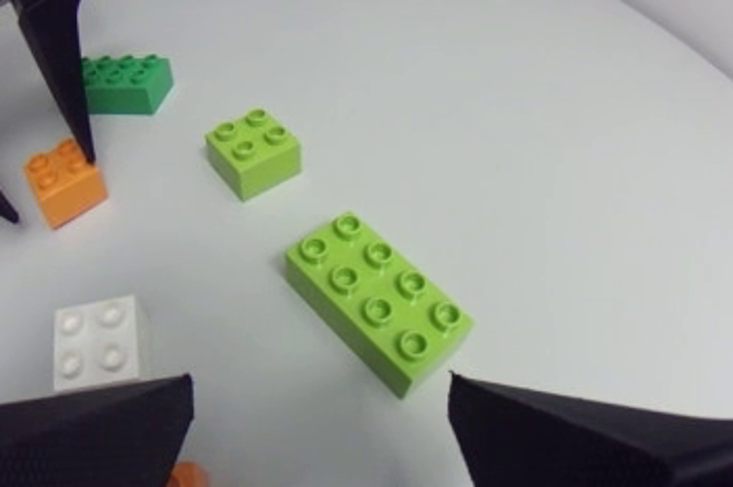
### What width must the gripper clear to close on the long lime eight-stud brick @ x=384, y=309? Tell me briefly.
Around 35 mm, I'd say.

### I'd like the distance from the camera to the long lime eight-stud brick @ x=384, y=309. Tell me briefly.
154 mm.

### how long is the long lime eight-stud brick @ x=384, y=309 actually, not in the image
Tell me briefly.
It's about 63 mm long.

